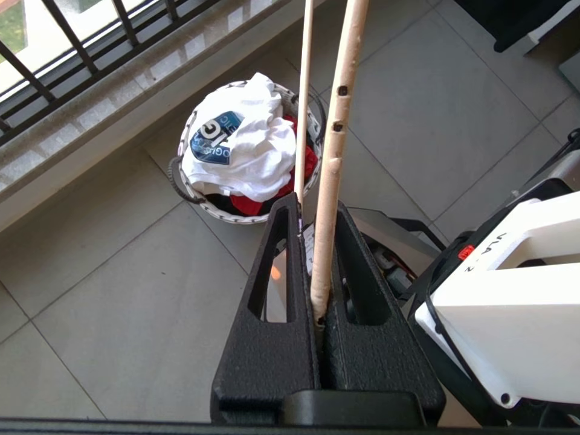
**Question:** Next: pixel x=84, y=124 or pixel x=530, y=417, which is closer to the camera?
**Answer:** Pixel x=530, y=417, I think.

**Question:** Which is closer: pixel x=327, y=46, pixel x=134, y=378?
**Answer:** Closer: pixel x=134, y=378

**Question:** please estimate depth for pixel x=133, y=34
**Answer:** That's 99.3 centimetres.

